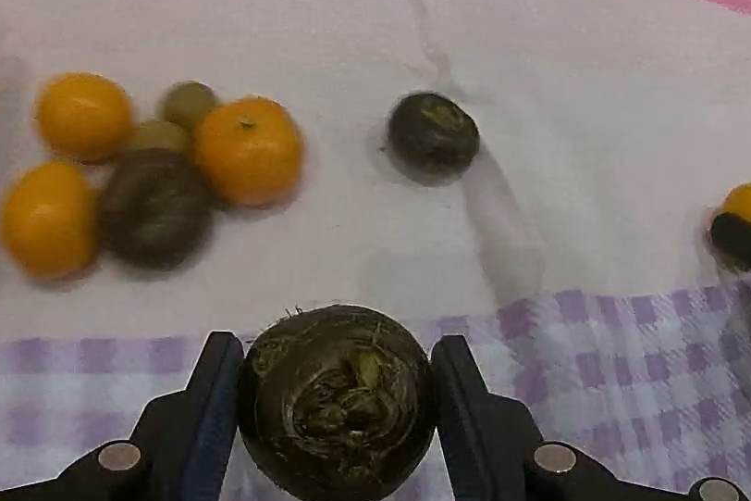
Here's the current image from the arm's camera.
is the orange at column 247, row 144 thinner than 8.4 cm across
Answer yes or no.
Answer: Yes.
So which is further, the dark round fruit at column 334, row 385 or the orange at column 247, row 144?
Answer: The orange.
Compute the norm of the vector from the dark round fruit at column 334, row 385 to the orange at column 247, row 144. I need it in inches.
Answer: Approximately 4.5 in.
